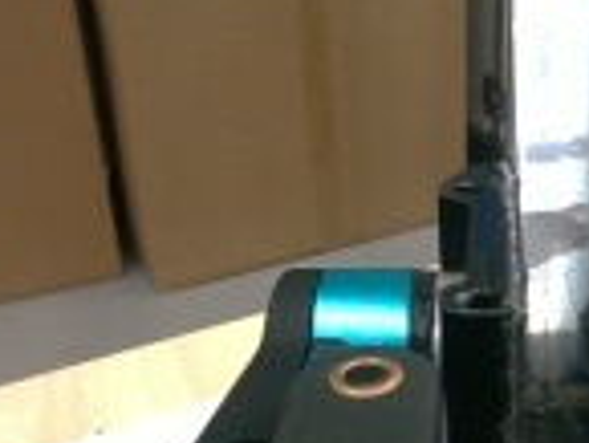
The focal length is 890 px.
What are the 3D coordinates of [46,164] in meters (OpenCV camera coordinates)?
(-0.448, -0.108, 1.791)

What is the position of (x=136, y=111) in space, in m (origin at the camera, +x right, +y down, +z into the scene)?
(-0.277, -0.201, 1.711)

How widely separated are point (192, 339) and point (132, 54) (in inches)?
46.71

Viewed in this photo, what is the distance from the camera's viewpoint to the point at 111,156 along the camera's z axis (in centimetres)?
191.7

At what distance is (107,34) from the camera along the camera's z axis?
1.651 metres

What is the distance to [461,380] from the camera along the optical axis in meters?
0.077

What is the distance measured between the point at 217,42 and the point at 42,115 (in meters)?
0.342

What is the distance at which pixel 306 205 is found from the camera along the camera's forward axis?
1923 mm

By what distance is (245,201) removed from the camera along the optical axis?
73.46 inches

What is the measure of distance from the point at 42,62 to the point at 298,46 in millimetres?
458

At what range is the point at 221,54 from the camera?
1.726 m

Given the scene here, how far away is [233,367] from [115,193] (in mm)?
1469

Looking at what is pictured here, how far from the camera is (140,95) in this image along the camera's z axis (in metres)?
1.704

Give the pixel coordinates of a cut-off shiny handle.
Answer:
[578, 128]

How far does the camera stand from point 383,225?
2024 mm
